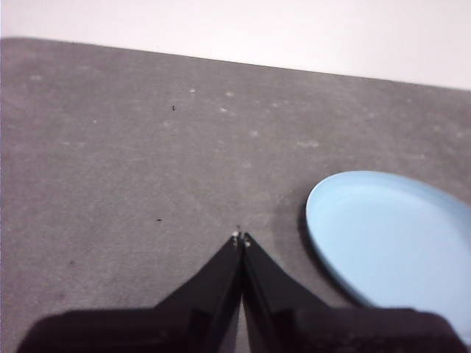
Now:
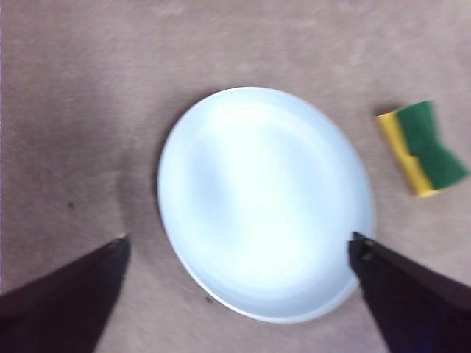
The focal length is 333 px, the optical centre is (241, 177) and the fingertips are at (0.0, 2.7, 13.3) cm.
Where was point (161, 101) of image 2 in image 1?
[304, 183]
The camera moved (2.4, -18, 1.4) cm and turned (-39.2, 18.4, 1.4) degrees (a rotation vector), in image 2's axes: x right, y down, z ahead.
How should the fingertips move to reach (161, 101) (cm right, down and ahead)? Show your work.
Match in image 1: (304, 183)
Lens distortion: small
Without the rotation = (304, 183) rotated by (39.2, -18.4, -1.4) degrees = (190, -86)
Disparity in y = -86 - 101 = -187 px
Pixels from centre = -86 - 177 = -263 px
Depth = (focal length * move down - pixels from centre * move ahead) / disparity = (333 * (-18) - (-263) * 1.4) / (-187) = (-5994 - (-368.2)) / (-187) = -5625.8 / (-187) = 30.1 cm
Right of the camera = (x - centre x) * depth / focal length = (161 - 241) * 30.1 / 333 = -7.2 cm
Down from the camera = (y - centre y) * depth / focal length = (101 - 177) * 30.1 / 333 = -6.9 cm
From the fingertips = (right, down, depth) - fingertips = (-7.2, -6.9, 30.1) - (0.0, 2.7, 13.3) = (-7.2, -9.6, 16.8) cm
Between the fingers? no
